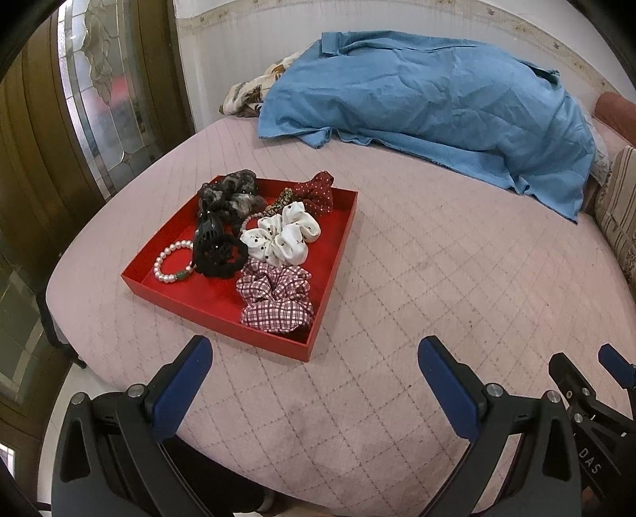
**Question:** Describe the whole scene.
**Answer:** A red tray of hair accessories rests on a pale pink quilted surface. A rumpled blue cloth lies behind it, with cushions to the right and a wooden panel with decorative glass to the left. Black gripper fingers with blue pads reach in from the bottom of the view.

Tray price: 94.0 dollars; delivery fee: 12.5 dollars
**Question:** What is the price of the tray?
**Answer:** 94.0 dollars

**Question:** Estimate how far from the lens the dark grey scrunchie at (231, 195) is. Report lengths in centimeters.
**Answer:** 32cm

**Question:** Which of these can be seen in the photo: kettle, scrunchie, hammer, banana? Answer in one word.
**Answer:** Scrunchie

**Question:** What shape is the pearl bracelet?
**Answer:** It is a round loop.

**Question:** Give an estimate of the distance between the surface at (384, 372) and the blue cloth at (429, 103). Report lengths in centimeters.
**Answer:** 58cm

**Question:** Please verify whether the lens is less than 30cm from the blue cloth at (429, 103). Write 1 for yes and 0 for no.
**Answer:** 0

